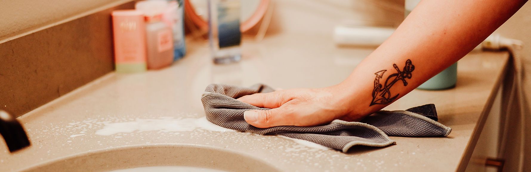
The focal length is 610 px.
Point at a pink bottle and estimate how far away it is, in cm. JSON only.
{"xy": [129, 41], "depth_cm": 120.4}
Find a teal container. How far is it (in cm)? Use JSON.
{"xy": [442, 79], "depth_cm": 107.7}
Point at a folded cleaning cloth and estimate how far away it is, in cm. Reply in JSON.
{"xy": [326, 133], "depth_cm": 88.8}
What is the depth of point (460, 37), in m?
0.862
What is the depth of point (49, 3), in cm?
106.2
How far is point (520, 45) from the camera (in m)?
1.279
